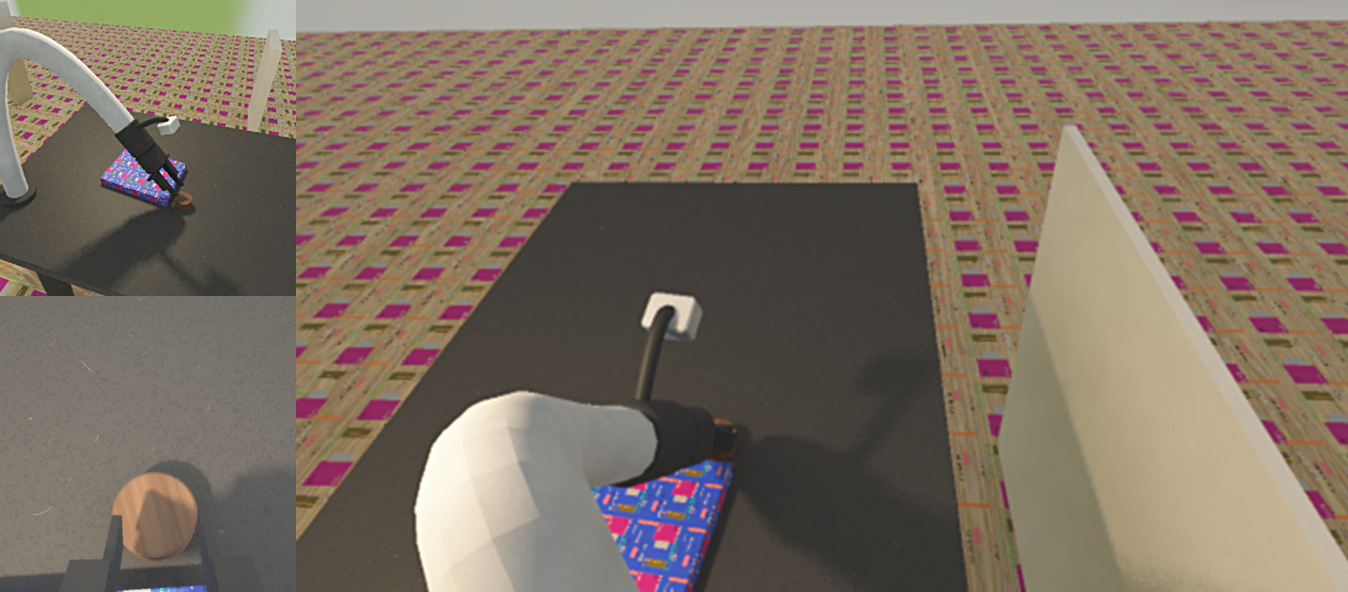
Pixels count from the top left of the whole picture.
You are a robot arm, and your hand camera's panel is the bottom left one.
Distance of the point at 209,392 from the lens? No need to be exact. Somewhere near 25 cm.
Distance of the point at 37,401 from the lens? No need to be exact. Somewhere near 25 cm.
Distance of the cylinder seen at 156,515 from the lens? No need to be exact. Somewhere near 19 cm.
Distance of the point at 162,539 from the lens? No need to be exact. Somewhere near 19 cm.
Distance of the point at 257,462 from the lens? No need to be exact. Somewhere near 23 cm.
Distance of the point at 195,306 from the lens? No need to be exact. Somewhere near 28 cm.
